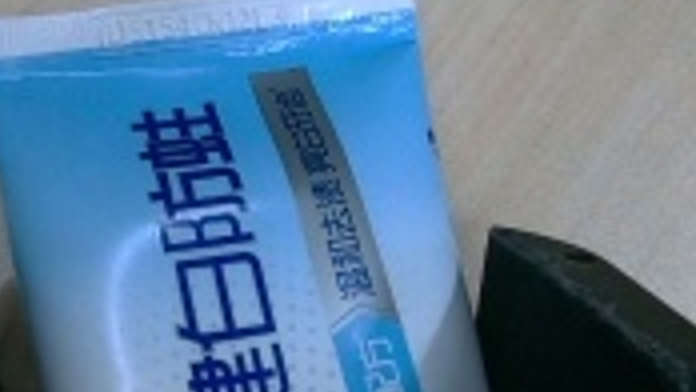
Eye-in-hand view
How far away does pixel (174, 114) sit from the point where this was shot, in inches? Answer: 3.9
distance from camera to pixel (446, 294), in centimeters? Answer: 8.7
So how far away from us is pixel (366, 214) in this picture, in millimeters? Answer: 99
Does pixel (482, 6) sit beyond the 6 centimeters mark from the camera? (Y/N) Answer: Y
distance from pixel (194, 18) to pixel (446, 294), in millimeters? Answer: 48
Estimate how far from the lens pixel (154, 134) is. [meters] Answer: 0.097
